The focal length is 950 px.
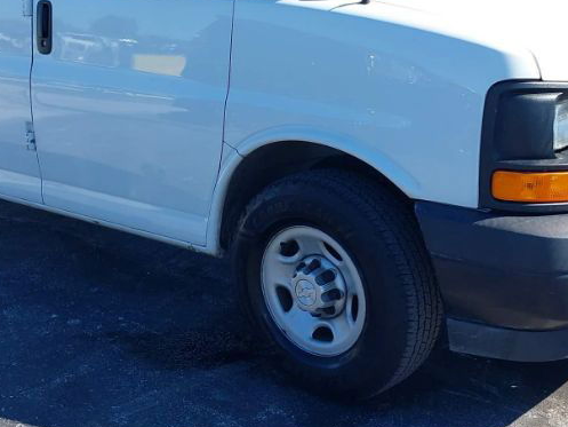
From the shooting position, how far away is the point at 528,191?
3.05m

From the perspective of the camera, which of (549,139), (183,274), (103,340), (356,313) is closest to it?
(549,139)

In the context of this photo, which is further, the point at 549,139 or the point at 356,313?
the point at 356,313

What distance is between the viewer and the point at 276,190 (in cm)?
354

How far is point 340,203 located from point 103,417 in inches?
47.1

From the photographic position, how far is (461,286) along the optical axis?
3154 mm

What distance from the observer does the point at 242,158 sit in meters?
3.65

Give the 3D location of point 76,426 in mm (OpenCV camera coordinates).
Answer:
(-762, 774, 3505)

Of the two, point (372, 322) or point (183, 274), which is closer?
point (372, 322)

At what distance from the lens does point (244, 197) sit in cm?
382

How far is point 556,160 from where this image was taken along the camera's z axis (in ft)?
10.0

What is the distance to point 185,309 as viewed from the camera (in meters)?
4.60

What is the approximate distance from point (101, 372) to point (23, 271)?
4.62 ft

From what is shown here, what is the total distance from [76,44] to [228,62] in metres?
0.85

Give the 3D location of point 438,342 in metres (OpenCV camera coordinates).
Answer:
(0.67, 0.56, 4.28)

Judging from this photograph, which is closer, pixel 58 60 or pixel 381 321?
pixel 381 321

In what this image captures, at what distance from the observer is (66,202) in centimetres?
434

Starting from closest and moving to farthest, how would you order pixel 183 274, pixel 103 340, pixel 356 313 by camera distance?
1. pixel 356 313
2. pixel 103 340
3. pixel 183 274

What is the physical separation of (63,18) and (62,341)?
56.4 inches

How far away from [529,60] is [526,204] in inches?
17.8

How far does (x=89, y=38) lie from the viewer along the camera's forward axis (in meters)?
4.01

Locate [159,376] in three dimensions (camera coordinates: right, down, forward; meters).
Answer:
(-0.51, 0.65, 3.89)

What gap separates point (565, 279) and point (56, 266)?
304cm
